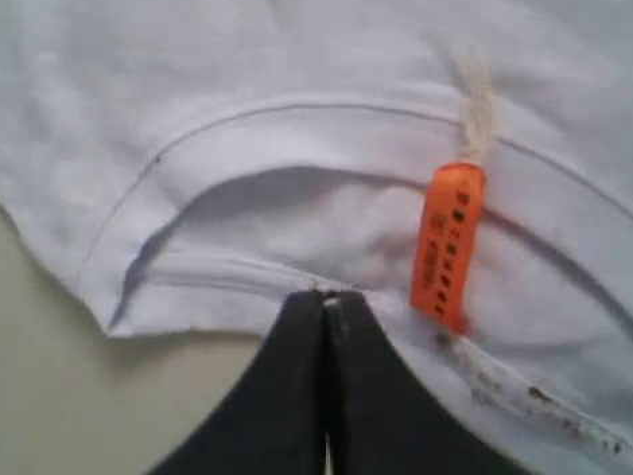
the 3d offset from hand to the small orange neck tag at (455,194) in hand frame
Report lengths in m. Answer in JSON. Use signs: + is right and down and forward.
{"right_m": 0.032, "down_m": -0.010, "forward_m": 0.045}
